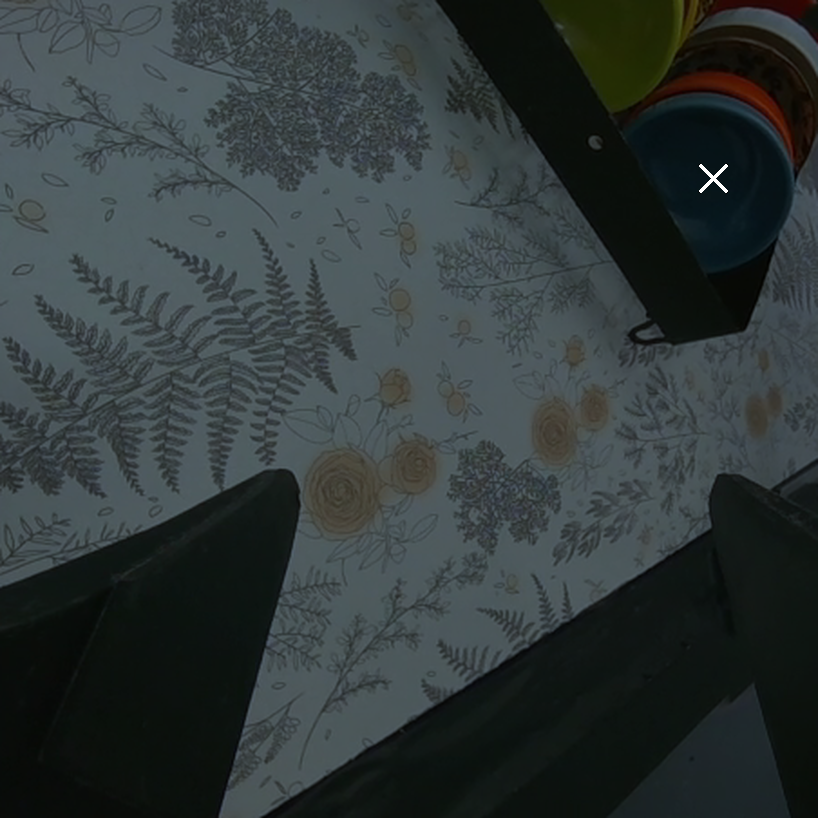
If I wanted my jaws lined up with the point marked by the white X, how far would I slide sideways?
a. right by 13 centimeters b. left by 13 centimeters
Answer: a
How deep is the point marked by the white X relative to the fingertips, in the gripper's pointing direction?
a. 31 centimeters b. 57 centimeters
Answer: a
